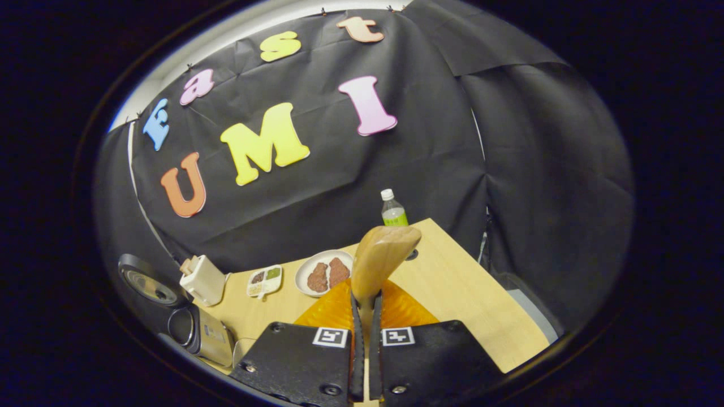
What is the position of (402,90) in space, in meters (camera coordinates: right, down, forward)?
(0.167, -0.567, 0.609)

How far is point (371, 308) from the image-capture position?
104 millimetres

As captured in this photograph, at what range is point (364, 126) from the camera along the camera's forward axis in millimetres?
648

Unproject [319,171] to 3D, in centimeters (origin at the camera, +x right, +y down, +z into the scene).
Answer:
(-16.9, -15.8, 68.2)

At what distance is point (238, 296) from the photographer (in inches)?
18.97

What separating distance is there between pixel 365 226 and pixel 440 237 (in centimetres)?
35.4

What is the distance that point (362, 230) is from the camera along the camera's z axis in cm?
78.6

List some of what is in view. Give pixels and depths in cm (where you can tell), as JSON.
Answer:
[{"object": "small divided dish", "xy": [264, 281], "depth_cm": 53.3}, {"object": "white chopstick holder", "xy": [202, 280]}, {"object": "wooden spoon", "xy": [383, 257], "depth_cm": 9.2}, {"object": "green-labelled bottle", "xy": [393, 210], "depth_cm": 45.4}, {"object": "cooker", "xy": [195, 333]}, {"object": "wooden table", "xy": [464, 294], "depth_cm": 30.3}]

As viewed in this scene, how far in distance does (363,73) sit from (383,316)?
0.858 meters

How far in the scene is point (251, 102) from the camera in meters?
0.528

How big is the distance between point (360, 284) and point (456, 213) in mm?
807

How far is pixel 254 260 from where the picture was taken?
0.732m

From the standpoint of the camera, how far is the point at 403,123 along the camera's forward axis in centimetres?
66.0

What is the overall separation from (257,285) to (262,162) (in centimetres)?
53.6

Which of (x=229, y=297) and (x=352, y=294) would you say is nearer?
(x=352, y=294)

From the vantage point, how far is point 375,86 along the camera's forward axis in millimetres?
591

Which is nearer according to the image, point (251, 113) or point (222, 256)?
point (251, 113)
